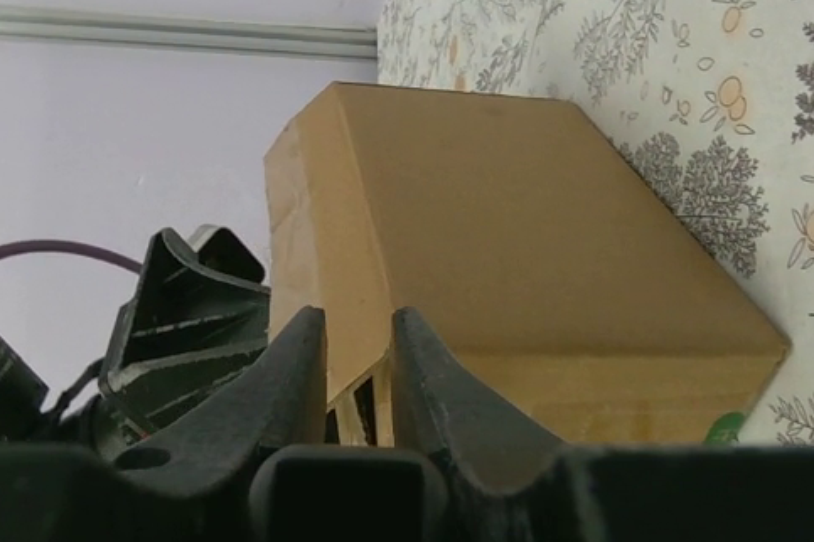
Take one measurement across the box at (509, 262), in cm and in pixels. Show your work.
True size: about 15.3 cm
Edges: (272, 262), (717, 262)
Size in the image = 717 - 272 = 445 px
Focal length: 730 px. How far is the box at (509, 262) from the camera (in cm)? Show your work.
Distance from the camera = focal length * true size / size in the image = 730 * 15.3 / 445 = 25.1 cm
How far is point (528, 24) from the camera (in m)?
0.415
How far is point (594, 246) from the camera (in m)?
0.241
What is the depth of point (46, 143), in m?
0.863
